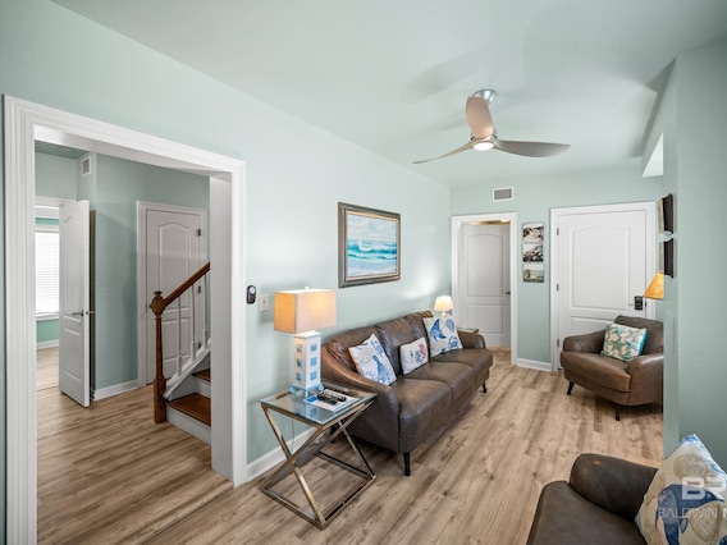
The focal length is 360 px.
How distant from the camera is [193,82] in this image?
2171 millimetres

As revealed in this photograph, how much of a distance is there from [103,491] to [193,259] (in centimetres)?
290

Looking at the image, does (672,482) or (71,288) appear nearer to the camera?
(672,482)

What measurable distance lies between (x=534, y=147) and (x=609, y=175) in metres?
2.59

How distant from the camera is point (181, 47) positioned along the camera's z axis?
6.39 feet

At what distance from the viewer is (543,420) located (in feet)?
10.9

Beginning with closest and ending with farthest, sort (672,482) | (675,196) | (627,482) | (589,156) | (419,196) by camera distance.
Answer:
(672,482), (627,482), (675,196), (589,156), (419,196)

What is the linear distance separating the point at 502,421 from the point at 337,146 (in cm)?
297

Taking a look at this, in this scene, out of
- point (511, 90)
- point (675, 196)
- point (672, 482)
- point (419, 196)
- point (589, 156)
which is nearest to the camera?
point (672, 482)

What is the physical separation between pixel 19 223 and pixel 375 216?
9.02 ft

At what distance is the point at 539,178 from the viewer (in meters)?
4.70

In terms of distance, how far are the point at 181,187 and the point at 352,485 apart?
4.01 metres

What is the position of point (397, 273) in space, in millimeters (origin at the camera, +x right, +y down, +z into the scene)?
(402, 6, 4191)

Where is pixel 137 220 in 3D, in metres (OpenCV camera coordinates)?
(-2.60, -0.60, 4.24)

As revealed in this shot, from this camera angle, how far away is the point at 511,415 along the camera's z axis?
11.3ft

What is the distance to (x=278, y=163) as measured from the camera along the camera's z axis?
2.71m

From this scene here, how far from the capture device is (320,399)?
2391 mm

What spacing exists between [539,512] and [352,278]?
2360 millimetres

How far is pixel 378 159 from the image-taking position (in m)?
3.84

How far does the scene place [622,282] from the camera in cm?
425

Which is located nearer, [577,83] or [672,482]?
[672,482]

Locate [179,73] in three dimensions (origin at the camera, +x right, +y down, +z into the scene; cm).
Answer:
(-105, -114, 210)

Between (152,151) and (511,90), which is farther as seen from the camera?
(511,90)
